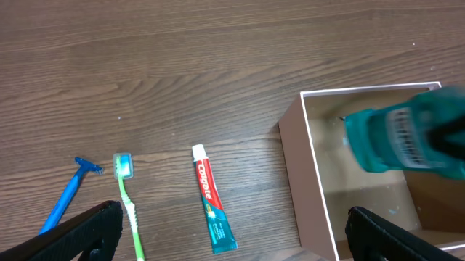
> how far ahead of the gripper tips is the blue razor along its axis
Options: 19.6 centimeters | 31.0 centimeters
19.6 centimeters
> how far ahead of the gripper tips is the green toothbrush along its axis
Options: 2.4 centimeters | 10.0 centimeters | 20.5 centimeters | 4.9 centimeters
20.5 centimeters
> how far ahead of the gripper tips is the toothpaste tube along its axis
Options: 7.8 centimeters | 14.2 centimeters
14.2 centimeters
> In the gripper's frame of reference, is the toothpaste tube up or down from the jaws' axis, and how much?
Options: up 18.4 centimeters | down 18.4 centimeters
down 18.4 centimeters
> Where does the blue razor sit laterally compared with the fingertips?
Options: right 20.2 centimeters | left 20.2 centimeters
left 20.2 centimeters
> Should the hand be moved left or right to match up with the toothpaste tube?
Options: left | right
left
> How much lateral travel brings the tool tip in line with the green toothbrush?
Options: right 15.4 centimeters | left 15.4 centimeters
left 15.4 centimeters
